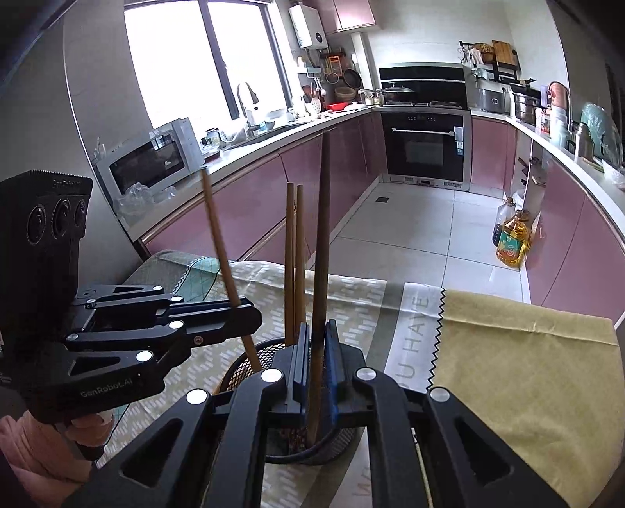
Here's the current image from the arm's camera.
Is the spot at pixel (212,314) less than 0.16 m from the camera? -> Yes.
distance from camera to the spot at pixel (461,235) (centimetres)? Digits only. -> 141.6
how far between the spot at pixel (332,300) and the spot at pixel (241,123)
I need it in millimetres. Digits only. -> 1457
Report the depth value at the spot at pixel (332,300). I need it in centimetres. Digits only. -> 29.7
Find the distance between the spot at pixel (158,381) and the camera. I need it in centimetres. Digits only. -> 7.7
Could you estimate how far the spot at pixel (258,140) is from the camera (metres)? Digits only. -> 1.321
